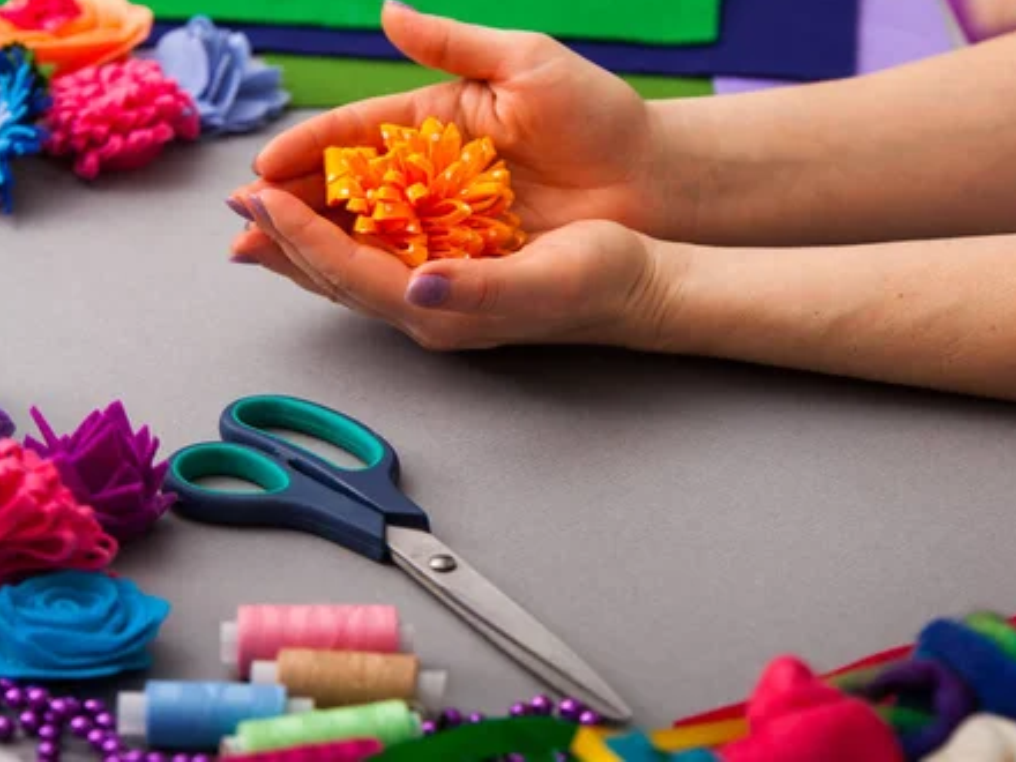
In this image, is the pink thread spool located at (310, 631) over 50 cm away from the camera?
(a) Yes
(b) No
a
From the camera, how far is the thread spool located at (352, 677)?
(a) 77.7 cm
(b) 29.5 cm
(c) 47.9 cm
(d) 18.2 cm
a
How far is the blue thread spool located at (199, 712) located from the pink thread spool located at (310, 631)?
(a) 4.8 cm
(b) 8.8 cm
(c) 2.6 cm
a
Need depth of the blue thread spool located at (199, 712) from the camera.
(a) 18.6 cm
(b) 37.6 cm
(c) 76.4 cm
c
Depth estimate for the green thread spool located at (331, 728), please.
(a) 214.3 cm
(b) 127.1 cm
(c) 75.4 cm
c
